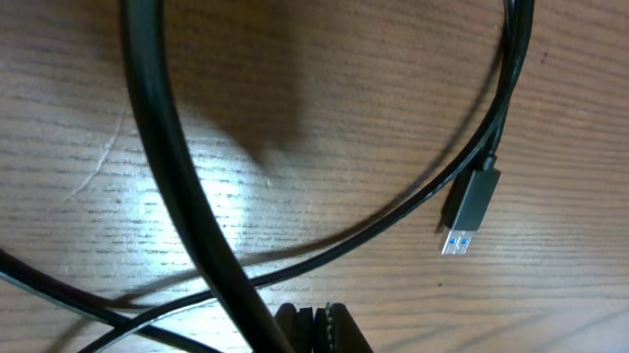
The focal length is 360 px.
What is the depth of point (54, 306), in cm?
11.9
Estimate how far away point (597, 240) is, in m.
0.203
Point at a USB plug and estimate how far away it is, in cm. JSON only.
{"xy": [469, 197], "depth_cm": 14.5}
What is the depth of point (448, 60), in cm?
11.6
